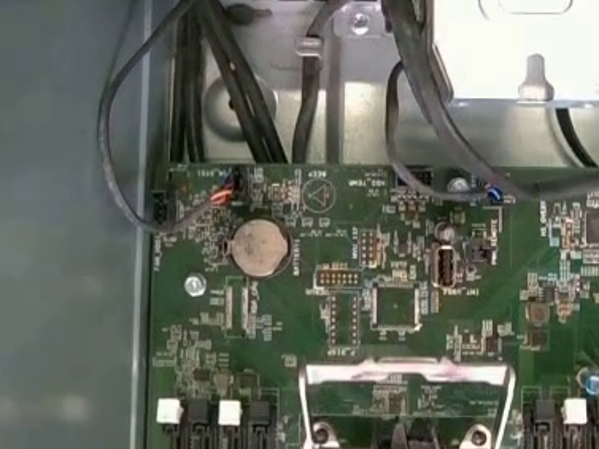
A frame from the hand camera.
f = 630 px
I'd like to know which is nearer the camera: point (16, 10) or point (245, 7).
point (16, 10)
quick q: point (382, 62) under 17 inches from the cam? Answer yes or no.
yes
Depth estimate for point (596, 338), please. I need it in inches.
8.5 inches
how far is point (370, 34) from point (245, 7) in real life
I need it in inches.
1.9 inches
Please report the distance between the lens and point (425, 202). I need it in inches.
8.8 inches
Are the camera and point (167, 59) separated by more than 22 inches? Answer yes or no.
no
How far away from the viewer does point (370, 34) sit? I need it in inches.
9.3 inches
